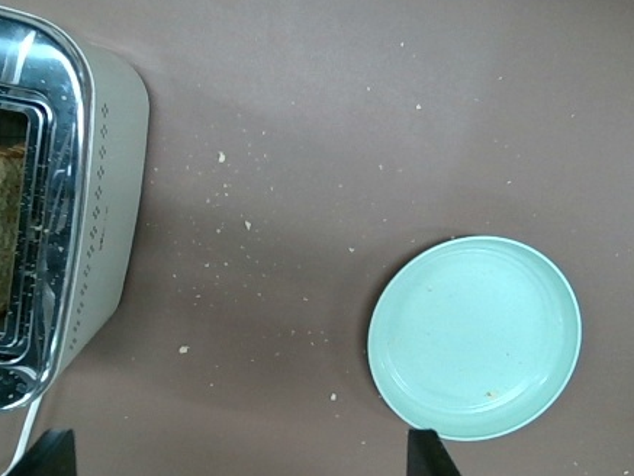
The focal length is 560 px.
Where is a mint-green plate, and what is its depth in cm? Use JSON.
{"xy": [475, 327], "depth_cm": 53.2}
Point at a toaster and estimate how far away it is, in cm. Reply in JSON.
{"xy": [5, 77], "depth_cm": 31.4}
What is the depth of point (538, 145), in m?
0.509
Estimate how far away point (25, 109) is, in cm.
31.9
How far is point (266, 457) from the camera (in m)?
0.556
